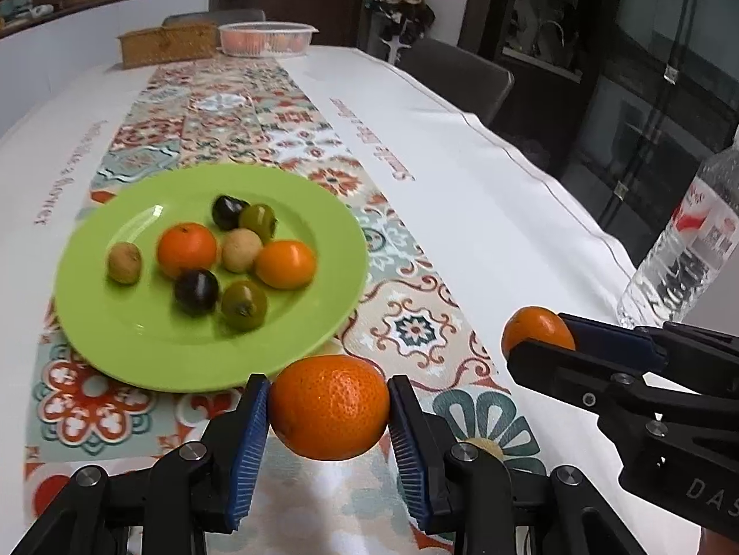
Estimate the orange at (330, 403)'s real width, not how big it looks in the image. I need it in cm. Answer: 3.9
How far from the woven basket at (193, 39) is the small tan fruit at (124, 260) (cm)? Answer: 81.6
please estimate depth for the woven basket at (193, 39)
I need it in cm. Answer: 70.3
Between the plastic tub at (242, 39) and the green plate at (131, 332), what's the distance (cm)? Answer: 84.8
